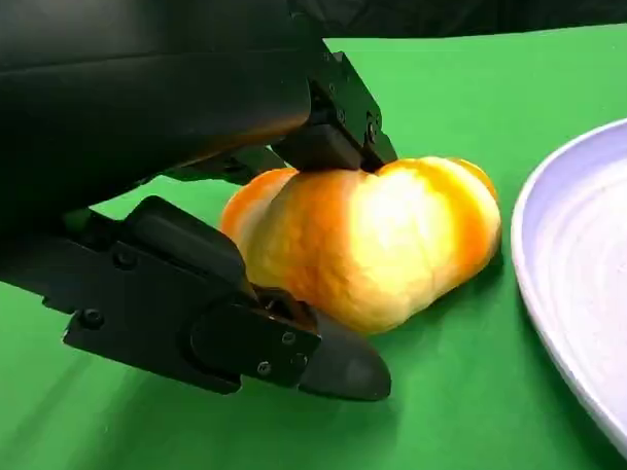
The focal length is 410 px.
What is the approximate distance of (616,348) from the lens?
0.12m

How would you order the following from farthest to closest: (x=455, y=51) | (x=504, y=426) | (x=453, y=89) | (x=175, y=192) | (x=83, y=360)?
(x=455, y=51) > (x=453, y=89) > (x=175, y=192) > (x=83, y=360) > (x=504, y=426)

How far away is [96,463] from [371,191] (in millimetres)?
115

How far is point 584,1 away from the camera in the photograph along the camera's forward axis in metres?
0.59

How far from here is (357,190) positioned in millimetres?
123

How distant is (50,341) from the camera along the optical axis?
16.2cm

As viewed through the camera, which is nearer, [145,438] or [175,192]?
[145,438]

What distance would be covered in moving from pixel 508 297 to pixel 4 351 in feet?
0.64

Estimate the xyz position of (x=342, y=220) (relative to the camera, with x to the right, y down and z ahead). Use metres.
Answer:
(0.008, -0.004, 0.118)

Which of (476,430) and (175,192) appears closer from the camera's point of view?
(476,430)

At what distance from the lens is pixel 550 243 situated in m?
0.15

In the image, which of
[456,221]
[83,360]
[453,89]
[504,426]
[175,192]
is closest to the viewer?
[504,426]

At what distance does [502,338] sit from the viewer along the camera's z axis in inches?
5.05

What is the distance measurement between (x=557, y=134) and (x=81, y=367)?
253 mm

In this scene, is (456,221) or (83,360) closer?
(456,221)

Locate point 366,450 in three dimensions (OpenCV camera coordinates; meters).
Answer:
(0.014, 0.059, 0.109)

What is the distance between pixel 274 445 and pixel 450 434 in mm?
49

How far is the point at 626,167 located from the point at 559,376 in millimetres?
106

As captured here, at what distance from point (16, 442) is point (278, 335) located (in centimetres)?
10.6

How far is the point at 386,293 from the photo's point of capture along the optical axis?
0.382ft

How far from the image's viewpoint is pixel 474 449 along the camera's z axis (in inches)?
4.11

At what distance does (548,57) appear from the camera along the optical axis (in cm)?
31.0

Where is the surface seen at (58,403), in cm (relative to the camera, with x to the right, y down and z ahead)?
(-8.7, 5.8, 13.8)
